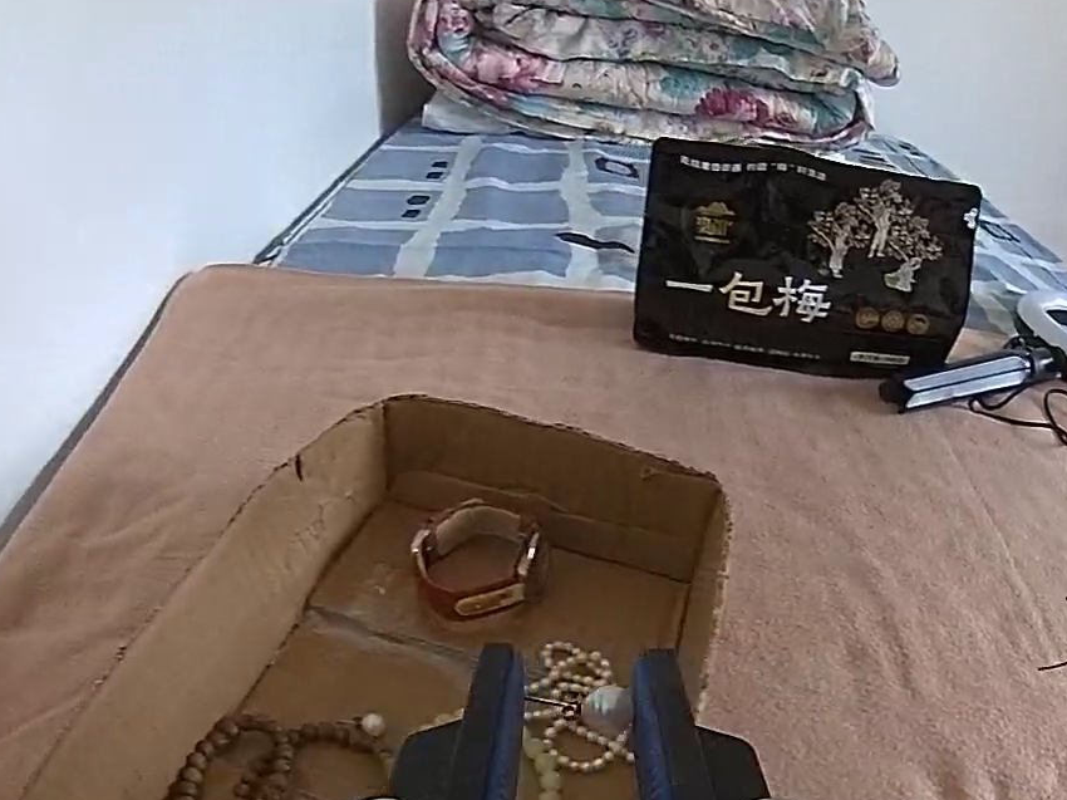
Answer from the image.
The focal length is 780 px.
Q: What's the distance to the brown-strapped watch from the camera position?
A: About 348 mm
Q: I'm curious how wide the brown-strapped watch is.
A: About 59 mm
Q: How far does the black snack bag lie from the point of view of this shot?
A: About 494 mm
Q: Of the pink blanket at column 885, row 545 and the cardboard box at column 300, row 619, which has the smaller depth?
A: The cardboard box
